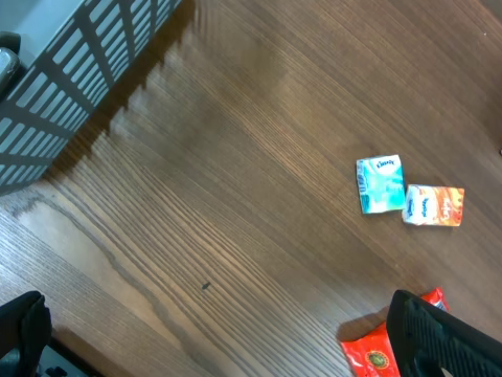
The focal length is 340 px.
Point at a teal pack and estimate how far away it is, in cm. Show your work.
Location: (378, 169)
Opposite edges: (377, 157), (384, 211)
Span in pixels = √((384 − 377)² + (211 − 157)²) = 54 px
Real span ≈ 7.1 cm
Depth = focal length × real span ÷ span in pixels = 340 × 7.1 ÷ 54 = 44.7 cm
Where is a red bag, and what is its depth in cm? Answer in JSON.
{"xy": [368, 351], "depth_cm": 45.7}
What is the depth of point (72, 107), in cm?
30.1
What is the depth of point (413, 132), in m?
0.474
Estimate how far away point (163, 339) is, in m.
0.435
